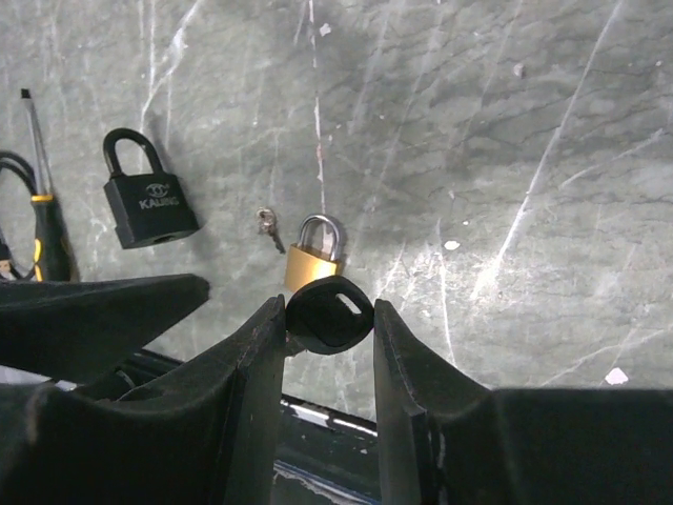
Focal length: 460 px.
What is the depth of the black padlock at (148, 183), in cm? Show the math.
Real size: about 5.0 cm
Opposite edges: (107, 195), (175, 176)
Size in pixels = sqrt((175 - 107)^2 + (195 - 176)^2) = 71 px
Depth = focal length * real size / size in pixels = 460 * 5.0 / 71 = 32.4 cm
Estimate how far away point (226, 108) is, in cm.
31.1
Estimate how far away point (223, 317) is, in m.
0.370
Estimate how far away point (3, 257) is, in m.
0.527
